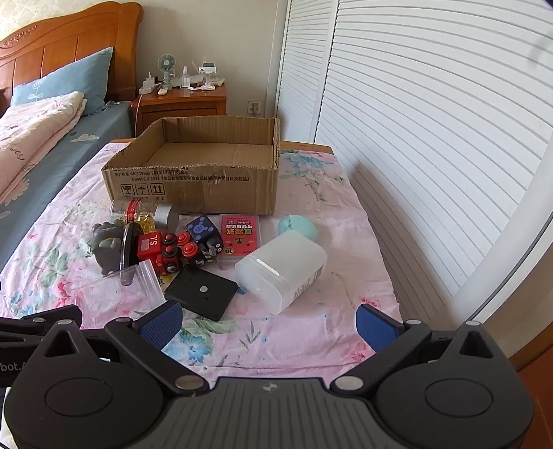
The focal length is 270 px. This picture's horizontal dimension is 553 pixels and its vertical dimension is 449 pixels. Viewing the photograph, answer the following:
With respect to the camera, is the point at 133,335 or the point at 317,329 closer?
the point at 133,335

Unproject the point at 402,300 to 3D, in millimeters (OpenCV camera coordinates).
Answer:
(269, 159, 519)

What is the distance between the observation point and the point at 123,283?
0.878 feet

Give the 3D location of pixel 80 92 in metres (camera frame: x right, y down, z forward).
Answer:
(-0.910, -0.643, 0.911)

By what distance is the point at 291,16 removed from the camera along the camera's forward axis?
46.13 inches

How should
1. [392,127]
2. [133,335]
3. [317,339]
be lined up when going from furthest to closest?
[392,127] > [317,339] > [133,335]

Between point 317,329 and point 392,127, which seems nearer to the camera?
point 317,329

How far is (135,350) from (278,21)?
171.2 cm

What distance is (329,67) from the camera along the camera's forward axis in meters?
0.776

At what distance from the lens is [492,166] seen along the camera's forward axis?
293 millimetres

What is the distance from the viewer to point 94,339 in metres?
0.070

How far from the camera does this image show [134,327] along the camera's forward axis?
87 mm

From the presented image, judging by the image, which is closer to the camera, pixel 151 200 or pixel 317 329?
pixel 317 329

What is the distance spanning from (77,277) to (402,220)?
1.881ft

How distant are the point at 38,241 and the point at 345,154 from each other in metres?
0.755

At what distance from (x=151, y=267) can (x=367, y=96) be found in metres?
0.619

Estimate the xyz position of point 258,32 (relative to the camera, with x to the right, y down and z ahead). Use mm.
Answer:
(-97, -1143, 1309)

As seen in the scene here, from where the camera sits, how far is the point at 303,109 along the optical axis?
112.9 centimetres

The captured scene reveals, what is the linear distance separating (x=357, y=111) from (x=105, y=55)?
1.276m

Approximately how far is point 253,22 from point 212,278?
5.187ft

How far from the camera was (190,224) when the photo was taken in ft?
1.038

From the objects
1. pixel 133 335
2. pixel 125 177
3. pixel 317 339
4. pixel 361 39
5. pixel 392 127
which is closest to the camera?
pixel 133 335

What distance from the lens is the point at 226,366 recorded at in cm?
21.6
